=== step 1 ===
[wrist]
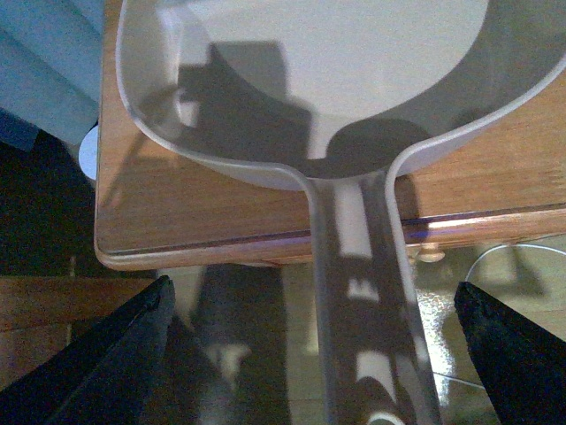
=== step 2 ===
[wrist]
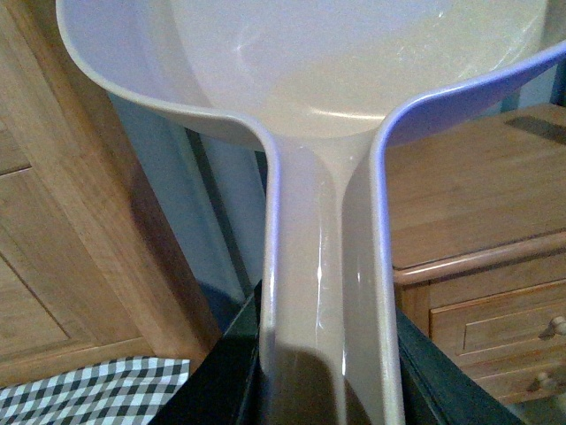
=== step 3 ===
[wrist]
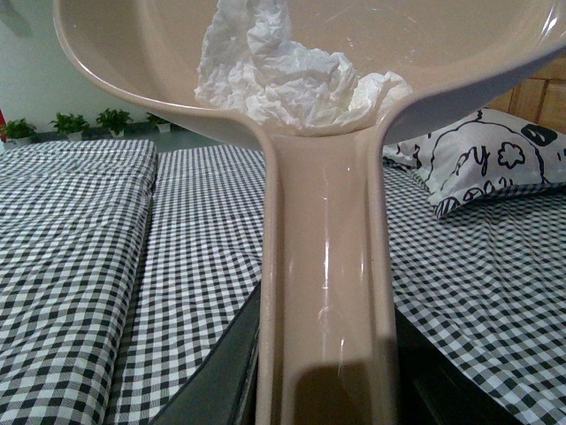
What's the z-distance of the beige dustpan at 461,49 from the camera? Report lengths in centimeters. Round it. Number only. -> 16
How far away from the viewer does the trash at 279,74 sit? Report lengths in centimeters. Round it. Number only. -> 14
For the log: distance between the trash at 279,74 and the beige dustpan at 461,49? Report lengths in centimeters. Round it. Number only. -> 9
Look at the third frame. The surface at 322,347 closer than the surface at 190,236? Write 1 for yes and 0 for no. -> 1
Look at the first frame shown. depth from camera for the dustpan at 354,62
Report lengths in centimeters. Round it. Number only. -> 20
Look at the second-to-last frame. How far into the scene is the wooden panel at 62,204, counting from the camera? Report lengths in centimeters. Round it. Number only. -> 31
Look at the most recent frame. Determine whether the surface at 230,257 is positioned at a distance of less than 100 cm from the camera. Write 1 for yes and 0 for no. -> 1
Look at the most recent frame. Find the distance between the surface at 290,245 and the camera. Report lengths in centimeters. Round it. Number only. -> 8
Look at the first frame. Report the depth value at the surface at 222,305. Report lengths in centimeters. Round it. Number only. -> 73
